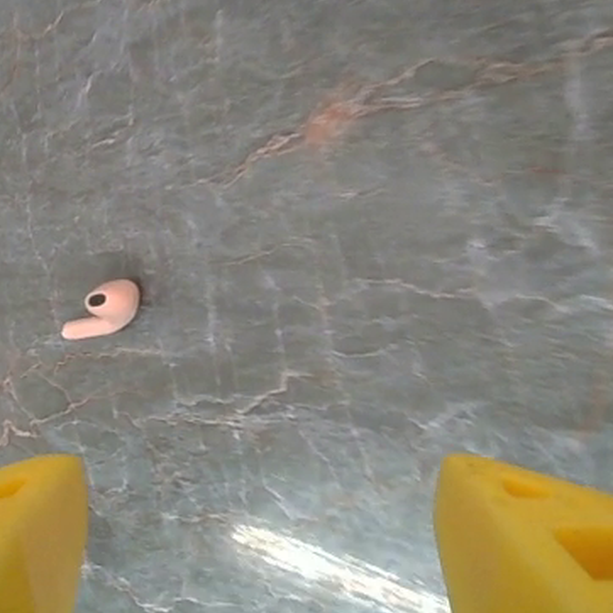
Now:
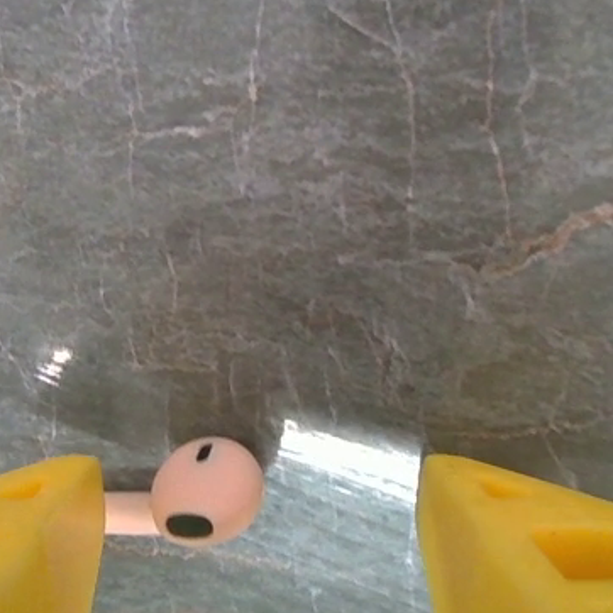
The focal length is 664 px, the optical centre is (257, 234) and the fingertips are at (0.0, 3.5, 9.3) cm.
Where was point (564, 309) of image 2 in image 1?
[254, 196]
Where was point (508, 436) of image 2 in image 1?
[242, 261]
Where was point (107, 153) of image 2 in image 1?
[79, 154]
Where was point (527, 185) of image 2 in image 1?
[232, 145]
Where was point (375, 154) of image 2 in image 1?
[176, 141]
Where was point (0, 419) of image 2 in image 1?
[34, 291]
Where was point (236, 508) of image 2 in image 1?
[128, 312]
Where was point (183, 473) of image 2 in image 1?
[105, 295]
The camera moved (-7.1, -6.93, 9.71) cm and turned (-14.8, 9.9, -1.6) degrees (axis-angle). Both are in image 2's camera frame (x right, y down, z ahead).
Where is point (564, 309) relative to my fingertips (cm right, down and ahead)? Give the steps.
Same point in image 1: (254, 196)
Lens distortion: small
With the camera's turn undone = (254, 196) rotated by (14.8, -9.9, 1.6) degrees = (138, 13)
Shift in x = 138 − 564 = -426 px
Pixels from centre = 138 − 257 = -119 px
Depth = (focal length × move right − pixels from centre × move ahead) ÷ shift = (664 × (-7.1) − (-119) × 9.71) ÷ (-426) = (-4714.4 − (-1155.49)) ÷ (-426) = -3558.91 ÷ (-426) = 8.4 cm
Right of the camera = (x − centre x) × depth ÷ focal length = (564 − 257) × 8.4 ÷ 664 = 3.9 cm
Down from the camera = (y − centre y) × depth ÷ focal length = (309 − 234) × 8.4 ÷ 664 = 0.9 cm
From the fingertips = (right, down, depth) − fingertips = (3.9, 0.9, 8.4) − (0.0, 3.5, 9.3) = (3.9, -2.6, -0.9) cm
Would closing now pinch that exact spot? no
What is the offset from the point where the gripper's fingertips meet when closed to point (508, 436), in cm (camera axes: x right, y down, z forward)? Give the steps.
Same point in image 1: (242, 261)
Lens distortion: small
With the camera's turn undone = (242, 261) rotated by (14.8, -9.9, 1.6) degrees = (125, 83)
Shift in x = 125 − 508 = -383 px
Pixels from centre = 125 − 257 = -132 px
Depth = (focal length × move right − pixels from centre × move ahead) ÷ shift = (664 × (-7.1) − (-132) × 9.71) ÷ (-383) = (-4714.4 − (-1281.72)) ÷ (-383) = -3432.68 ÷ (-383) = 9.0 cm
Right of the camera = (x − centre x) × depth ÷ focal length = (508 − 257) × 9.0 ÷ 664 = 3.4 cm
Down from the camera = (y − centre y) × depth ÷ focal length = (436 − 234) × 9.0 ÷ 664 = 2.7 cm
From the fingertips = (right, down, depth) − fingertips = (3.4, 2.7, 9.0) − (0.0, 3.5, 9.3) = (3.4, -0.8, -0.3) cm
Would closing now pinch that exact spot? maybe
